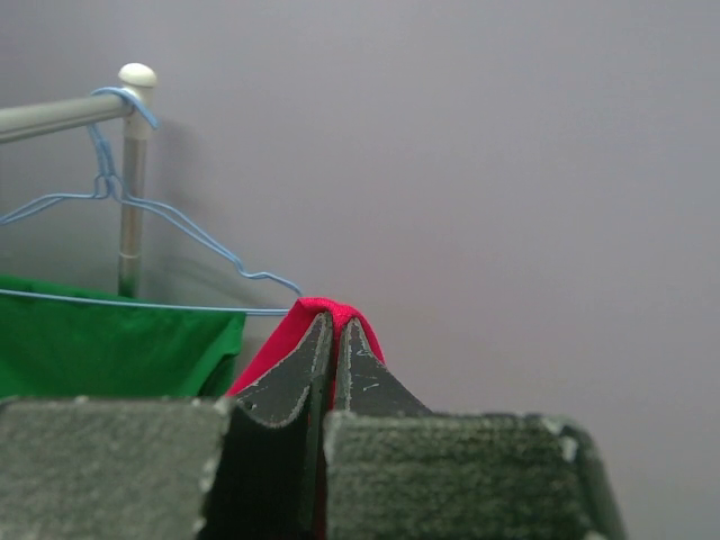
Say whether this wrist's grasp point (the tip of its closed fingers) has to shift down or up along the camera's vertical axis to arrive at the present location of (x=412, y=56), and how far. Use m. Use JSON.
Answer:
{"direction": "up", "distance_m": 0.209}

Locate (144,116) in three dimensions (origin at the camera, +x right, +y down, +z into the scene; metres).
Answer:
(-0.189, -0.138, 0.386)

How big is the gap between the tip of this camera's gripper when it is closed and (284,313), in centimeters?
38.8

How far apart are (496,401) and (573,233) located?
9.45 inches

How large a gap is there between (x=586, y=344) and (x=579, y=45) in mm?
321

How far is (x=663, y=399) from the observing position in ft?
1.745

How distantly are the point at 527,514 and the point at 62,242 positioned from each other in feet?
1.982

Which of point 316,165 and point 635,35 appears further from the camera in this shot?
point 316,165

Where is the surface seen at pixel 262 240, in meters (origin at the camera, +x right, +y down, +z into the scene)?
(-0.108, -0.037, 0.499)

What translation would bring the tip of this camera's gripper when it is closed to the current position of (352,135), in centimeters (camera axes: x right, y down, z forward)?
(0.0, -15.2, 28.0)

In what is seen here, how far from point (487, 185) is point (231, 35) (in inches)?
11.02

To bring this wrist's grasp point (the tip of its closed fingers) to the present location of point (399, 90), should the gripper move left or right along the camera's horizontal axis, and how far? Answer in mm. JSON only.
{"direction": "right", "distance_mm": 44}

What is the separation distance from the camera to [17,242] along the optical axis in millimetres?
518

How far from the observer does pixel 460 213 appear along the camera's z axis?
17.82 inches

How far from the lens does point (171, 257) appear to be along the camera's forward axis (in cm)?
52.5

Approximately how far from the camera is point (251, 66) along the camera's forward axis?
1.355 feet

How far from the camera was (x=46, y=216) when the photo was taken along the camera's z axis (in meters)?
0.499

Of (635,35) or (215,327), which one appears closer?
(635,35)

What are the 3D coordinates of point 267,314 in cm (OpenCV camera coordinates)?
(-11.0, 5.0, 53.3)

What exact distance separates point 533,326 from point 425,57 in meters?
0.315

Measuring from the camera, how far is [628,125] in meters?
0.390

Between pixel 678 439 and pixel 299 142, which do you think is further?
pixel 678 439

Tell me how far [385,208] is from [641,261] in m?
0.270

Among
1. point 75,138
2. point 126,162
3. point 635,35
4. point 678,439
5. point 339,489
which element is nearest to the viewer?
point 339,489

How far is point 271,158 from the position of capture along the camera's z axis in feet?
1.484

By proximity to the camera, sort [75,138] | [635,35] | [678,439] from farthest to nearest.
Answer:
[678,439] → [75,138] → [635,35]

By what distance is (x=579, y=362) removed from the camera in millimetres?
523
